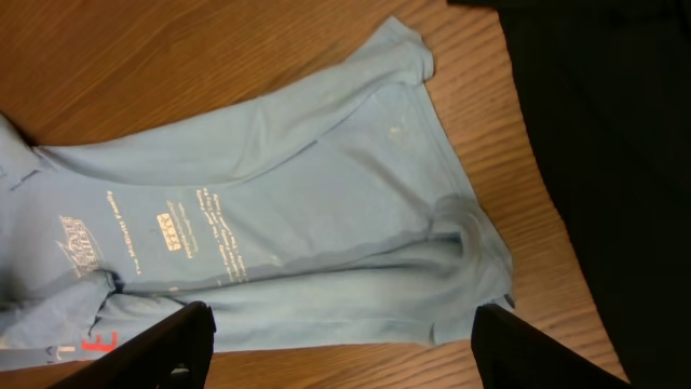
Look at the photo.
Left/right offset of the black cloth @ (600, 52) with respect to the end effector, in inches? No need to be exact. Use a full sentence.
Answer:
With respect to the gripper tips, the lateral displacement of the black cloth @ (600, 52) is 7 in right.
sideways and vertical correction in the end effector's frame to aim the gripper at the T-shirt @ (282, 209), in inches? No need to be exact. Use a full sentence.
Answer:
In the gripper's own frame, pointing the fingers straight at the T-shirt @ (282, 209) calls for a shift of 2 in left and 3 in down.
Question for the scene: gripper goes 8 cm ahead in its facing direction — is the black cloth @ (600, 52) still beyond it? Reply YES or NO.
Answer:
YES
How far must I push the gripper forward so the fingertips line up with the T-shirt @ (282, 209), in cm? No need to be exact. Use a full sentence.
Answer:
The along-axis distance from the fingertips to the T-shirt @ (282, 209) works out to 23 cm.
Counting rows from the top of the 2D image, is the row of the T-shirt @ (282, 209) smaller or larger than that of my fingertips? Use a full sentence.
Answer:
The row number is smaller for the T-shirt @ (282, 209).
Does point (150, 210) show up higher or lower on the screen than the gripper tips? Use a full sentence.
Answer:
In the frame, point (150, 210) appears higher than the gripper tips.
